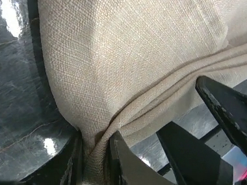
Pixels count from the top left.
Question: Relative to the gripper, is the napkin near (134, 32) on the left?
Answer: no

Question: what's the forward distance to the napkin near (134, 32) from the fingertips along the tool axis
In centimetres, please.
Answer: 3.3 centimeters

